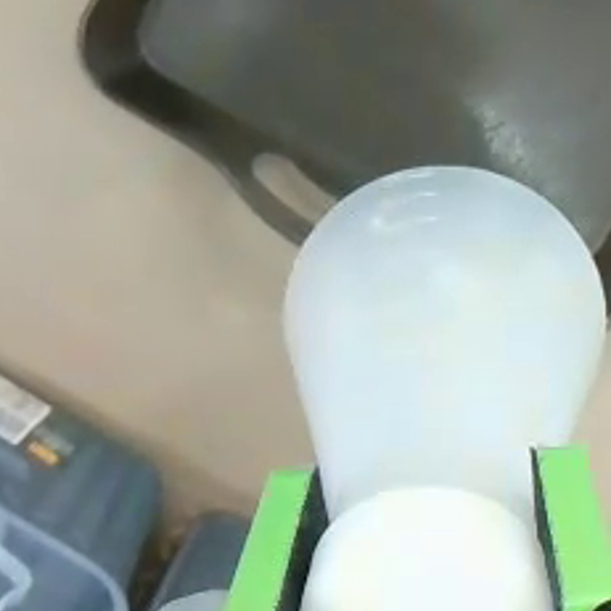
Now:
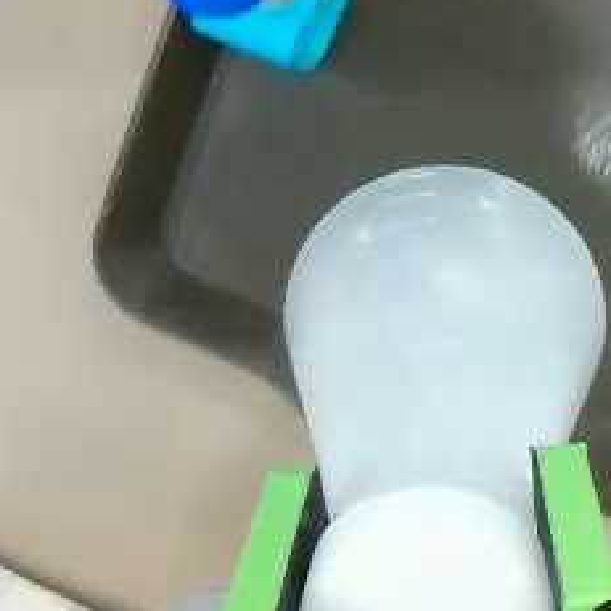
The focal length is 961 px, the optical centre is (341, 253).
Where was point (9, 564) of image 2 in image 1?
out of view
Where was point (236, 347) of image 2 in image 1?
[192, 130]
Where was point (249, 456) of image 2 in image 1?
[180, 243]
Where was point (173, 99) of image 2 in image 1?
out of view
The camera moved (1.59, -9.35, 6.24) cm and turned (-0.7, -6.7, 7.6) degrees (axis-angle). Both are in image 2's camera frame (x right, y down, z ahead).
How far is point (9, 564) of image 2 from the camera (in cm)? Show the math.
Same point in image 1: out of view, so can't triangulate
Depth by eye ≈ 45.3 cm
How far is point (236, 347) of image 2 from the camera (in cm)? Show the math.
Same point in image 1: (192, 130)
Lens distortion: small
With the camera's turn undone = (192, 130) rotated by (0.7, 6.7, -7.6) degrees = (290, 133)
Disparity in y = 133 - 347 = -214 px
Pixels from centre = 133 - 253 = -120 px
Depth = (focal length × move down - pixels from centre × move ahead) / disparity = (961 × (-9.35) - (-120) × 6.24) / (-214) = (-8985.35 - (-748.8)) / (-214) = -8236.55 / (-214) = 38.5 cm
